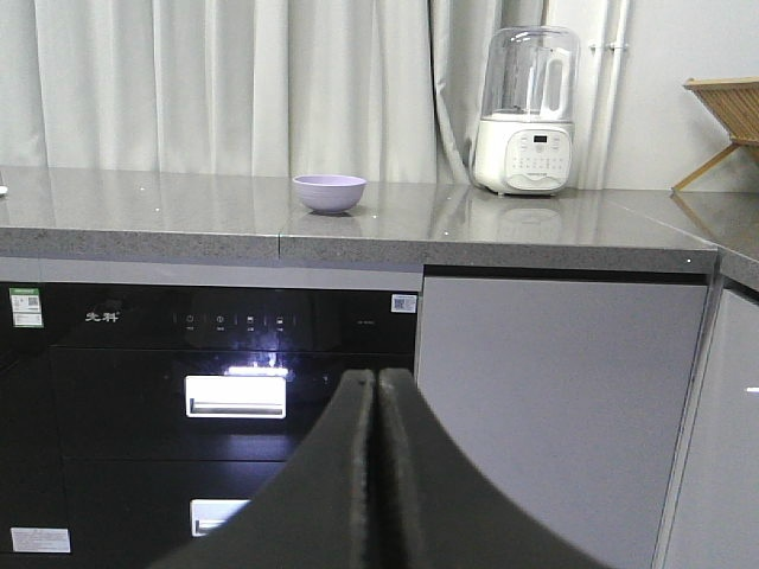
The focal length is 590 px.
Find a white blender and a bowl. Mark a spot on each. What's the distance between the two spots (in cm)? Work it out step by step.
White blender: pixel (523, 148), depth ~ 129.5 cm
Bowl: pixel (323, 192), depth ~ 102.3 cm
Difference in the image plane ~ 43.2 cm
Depth difference = 129.5 - 102.3 = 27.2 cm
Straight-line distance = sqrt(difference in the image plane**2 + depth difference**2) = sqrt(43.2**2 + 27.2**2) = 51.0 cm
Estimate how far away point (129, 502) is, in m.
1.043
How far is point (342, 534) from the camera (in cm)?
6.5
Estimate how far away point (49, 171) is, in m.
1.426
